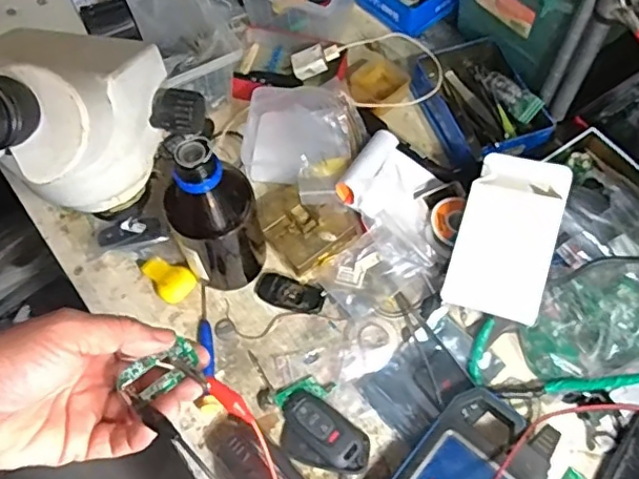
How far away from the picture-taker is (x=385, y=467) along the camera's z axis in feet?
1.717

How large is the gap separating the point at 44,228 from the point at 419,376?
42.7cm

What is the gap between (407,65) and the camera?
2.408 feet

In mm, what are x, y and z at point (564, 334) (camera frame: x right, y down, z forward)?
(215, 83, 535)

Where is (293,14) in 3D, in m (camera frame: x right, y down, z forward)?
(-0.030, -0.265, 0.708)

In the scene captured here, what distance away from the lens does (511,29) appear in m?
0.662

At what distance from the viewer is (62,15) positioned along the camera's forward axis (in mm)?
473

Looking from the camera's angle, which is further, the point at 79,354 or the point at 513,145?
the point at 513,145

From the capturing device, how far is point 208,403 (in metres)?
0.543

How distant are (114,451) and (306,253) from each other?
0.307 meters

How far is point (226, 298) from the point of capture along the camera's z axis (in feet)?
1.966

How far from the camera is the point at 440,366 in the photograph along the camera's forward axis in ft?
1.818

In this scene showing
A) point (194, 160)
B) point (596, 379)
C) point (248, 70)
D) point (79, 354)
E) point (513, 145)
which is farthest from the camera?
point (248, 70)

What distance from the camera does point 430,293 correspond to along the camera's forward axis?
587 mm

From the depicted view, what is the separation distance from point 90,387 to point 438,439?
0.955ft

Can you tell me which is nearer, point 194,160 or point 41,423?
point 41,423

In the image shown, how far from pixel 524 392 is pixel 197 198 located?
1.097ft

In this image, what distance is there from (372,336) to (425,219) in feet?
0.434

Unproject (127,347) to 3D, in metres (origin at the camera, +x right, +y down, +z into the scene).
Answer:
(-0.102, 0.057, 0.317)

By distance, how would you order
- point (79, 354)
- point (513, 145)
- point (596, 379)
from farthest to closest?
point (513, 145)
point (596, 379)
point (79, 354)

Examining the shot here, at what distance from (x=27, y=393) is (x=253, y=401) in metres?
0.282

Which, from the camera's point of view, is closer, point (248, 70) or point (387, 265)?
point (387, 265)

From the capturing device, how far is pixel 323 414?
53.1 centimetres
